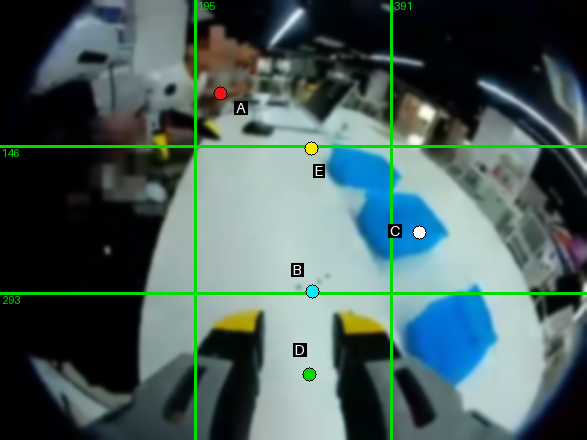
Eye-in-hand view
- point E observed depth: 55 centimeters
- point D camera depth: 16 centimeters
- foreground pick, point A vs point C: point C
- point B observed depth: 23 centimeters
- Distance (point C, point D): 35 centimeters
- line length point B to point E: 44 centimeters
